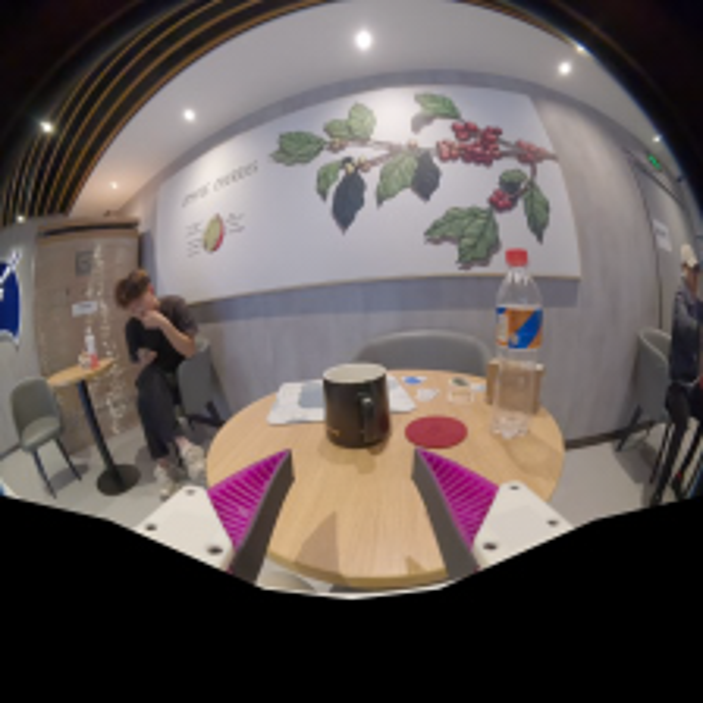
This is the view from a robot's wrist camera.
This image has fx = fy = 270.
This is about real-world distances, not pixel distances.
* **line length the spot at column 280, row 155 to the spot at column 327, row 434:** 166 cm
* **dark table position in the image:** Not in view
* **the small red coaster distance from lens:** 38 cm
* **back wall pixel:** column 252, row 189
